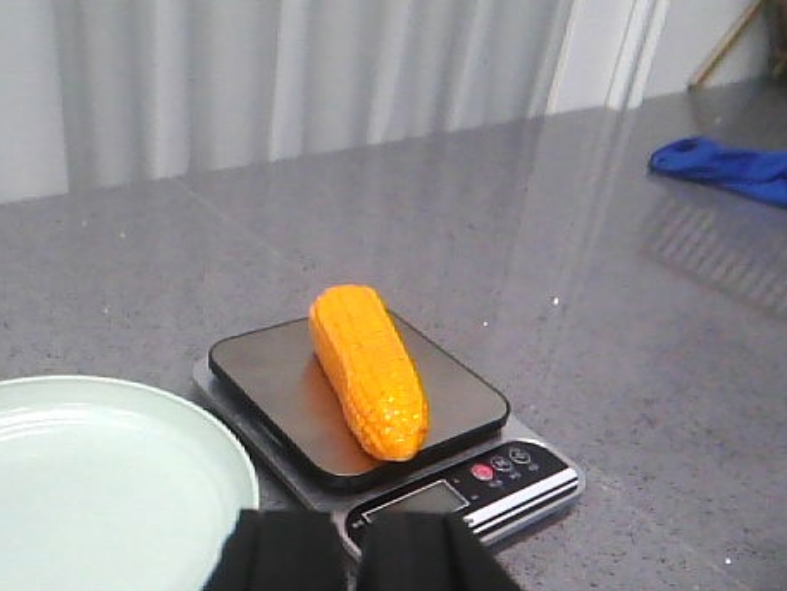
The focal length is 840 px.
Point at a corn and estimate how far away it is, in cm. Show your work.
Pixel: (362, 354)
Edges: (335, 388), (409, 355)
Apparent size = sqrt((409 - 335)^2 + (388 - 355)^2) = 81 px
Real size ≈ 4.3 cm
Distance from the camera = focal length * real size / apparent size = 840 * 4.3 / 81 = 44.6 cm
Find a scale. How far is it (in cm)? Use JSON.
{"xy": [481, 466], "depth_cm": 44.7}
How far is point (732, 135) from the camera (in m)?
1.07
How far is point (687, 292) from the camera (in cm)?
69.7
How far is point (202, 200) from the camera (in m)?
0.76
